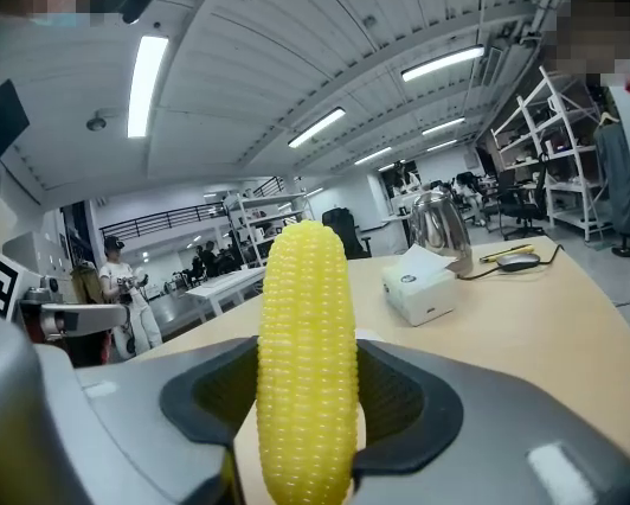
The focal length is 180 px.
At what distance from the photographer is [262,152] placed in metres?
3.128

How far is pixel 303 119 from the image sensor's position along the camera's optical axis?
250.5cm

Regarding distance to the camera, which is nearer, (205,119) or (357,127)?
(205,119)

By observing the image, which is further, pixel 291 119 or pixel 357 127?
pixel 357 127

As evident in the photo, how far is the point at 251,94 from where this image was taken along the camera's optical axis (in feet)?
5.751

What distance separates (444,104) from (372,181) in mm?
2680

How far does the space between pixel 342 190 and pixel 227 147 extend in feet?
11.440

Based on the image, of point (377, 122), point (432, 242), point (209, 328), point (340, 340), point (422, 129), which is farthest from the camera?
point (422, 129)

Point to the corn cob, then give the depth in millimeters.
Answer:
(307, 369), 68 millimeters

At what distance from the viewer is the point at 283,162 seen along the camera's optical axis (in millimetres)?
4389

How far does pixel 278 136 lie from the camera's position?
9.091 feet

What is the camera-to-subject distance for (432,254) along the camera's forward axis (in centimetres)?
31.3

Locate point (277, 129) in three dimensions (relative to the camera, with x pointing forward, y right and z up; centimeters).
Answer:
(268.1, -63.3, 211.2)

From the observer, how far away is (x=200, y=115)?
68.33 inches

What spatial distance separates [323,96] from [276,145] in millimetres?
1615

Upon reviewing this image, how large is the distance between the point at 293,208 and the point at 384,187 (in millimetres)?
2749

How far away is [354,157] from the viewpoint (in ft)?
15.546

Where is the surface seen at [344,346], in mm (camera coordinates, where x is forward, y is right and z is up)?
(73, 13, -41)
